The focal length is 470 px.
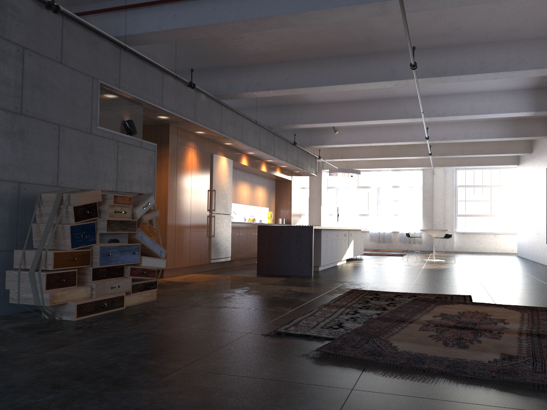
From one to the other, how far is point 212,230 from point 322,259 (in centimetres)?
243

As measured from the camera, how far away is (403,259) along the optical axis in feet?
49.0

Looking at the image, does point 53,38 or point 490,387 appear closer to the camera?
point 490,387

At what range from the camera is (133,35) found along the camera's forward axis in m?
6.36

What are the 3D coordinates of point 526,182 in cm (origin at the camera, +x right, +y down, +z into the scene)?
(801, -113, 1624)

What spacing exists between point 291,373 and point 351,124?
9.29 m

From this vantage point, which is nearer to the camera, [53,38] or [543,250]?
[53,38]

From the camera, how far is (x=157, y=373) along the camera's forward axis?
2.88 m

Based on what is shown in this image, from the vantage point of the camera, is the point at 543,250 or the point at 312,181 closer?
the point at 543,250

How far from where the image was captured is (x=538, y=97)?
1004 centimetres

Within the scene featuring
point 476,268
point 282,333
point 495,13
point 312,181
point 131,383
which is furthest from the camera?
point 312,181

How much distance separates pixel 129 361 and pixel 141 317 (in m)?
1.58

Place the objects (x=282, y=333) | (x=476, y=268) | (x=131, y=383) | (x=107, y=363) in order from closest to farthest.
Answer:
(x=131, y=383)
(x=107, y=363)
(x=282, y=333)
(x=476, y=268)

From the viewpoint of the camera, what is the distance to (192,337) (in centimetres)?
387

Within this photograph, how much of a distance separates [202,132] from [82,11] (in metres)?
2.97

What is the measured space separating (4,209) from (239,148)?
21.4ft

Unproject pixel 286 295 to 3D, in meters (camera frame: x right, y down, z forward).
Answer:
(-0.09, 1.08, 6.37)

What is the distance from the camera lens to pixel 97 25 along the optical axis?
6.50m

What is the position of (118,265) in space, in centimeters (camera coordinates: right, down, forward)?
(-194, 56, 525)

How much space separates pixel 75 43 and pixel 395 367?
504 cm

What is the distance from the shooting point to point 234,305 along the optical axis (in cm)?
548

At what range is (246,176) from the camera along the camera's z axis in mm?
12948

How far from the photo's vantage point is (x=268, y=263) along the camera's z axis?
930cm
